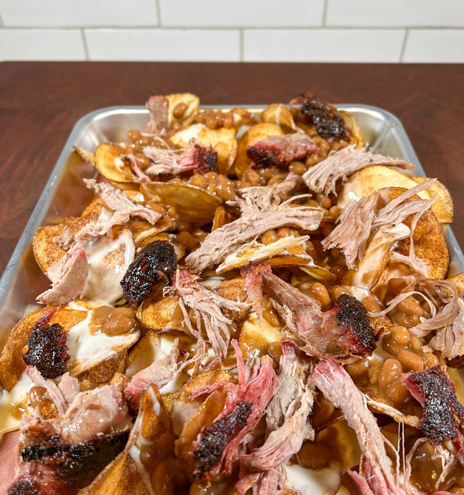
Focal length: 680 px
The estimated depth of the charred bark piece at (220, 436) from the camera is 28.5cm.
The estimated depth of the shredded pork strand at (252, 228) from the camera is 38.4cm.
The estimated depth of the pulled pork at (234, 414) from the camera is 29.1cm.
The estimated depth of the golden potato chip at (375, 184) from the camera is 41.1cm.
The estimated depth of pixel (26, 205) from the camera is 48.0cm.
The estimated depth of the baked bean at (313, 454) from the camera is 30.8cm.
